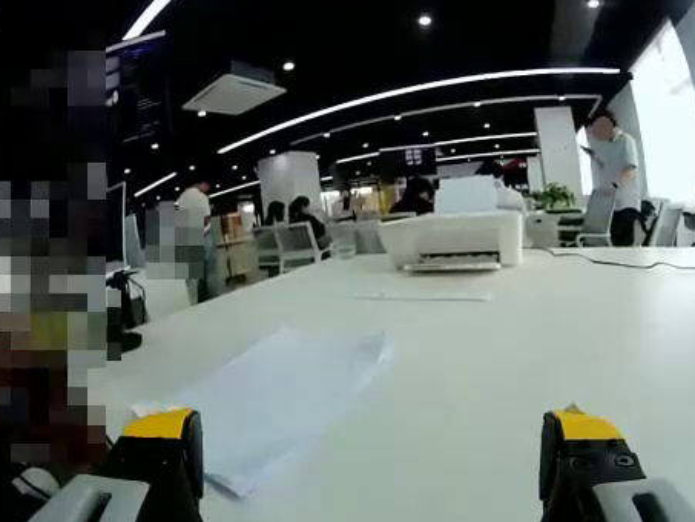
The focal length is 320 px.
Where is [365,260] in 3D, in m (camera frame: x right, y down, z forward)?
(0.070, -0.003, 1.232)

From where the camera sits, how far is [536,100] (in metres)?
4.386

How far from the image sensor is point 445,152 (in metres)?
5.590

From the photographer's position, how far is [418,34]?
111.99 inches

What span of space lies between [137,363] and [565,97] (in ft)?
19.852

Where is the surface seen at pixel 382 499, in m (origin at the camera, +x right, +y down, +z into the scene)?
(0.021, 0.164, 0.177)

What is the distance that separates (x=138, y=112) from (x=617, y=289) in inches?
50.70

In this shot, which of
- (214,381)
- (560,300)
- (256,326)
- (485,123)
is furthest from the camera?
(485,123)

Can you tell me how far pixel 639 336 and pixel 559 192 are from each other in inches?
135.60

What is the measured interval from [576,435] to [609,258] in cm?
94.4

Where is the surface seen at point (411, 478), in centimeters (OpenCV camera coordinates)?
(4.4, 15.9, 19.4)

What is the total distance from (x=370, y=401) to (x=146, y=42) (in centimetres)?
107.7

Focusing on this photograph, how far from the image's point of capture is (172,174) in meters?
5.161

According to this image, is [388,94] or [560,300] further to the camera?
[388,94]

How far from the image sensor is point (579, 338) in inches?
13.49

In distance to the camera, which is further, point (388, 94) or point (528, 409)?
point (388, 94)

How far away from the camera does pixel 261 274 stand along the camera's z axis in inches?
184.72

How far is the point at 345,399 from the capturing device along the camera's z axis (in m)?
0.318

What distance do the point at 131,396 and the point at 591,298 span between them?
763mm

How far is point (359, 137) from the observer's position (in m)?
5.823

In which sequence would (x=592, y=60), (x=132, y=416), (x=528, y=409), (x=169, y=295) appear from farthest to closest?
(x=592, y=60), (x=169, y=295), (x=132, y=416), (x=528, y=409)

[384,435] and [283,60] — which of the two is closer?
[384,435]

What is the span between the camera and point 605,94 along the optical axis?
11.632 ft
